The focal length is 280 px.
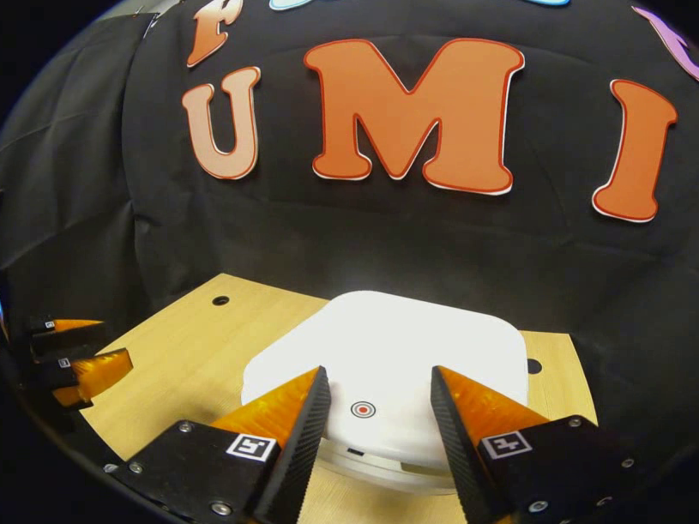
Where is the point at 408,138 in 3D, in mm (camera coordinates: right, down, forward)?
(88, -215, 375)

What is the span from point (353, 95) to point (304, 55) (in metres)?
0.138

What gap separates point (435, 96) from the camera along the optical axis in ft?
1.032

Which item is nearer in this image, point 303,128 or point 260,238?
point 303,128

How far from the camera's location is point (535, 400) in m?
0.356

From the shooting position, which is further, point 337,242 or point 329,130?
point 337,242

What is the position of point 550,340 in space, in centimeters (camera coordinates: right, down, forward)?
(46.4, 21.5, 49.3)

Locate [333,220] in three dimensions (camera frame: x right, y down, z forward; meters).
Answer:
(-0.034, -0.094, 0.547)

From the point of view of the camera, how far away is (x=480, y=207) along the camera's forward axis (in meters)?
0.407

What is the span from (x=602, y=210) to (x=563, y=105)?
21.0cm

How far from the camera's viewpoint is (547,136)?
0.285m

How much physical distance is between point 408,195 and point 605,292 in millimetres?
481

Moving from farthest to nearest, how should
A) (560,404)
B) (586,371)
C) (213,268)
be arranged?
(213,268)
(586,371)
(560,404)

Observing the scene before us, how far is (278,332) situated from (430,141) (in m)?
0.559

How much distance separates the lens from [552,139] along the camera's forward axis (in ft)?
0.930

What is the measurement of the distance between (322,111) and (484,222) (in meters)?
0.354

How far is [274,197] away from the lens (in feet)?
1.873

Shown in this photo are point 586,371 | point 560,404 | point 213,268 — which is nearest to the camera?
point 560,404

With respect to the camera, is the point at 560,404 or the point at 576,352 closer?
the point at 560,404

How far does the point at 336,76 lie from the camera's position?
350mm

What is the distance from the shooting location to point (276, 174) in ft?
1.733

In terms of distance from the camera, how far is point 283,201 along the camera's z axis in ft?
1.855

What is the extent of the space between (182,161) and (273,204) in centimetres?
33.8
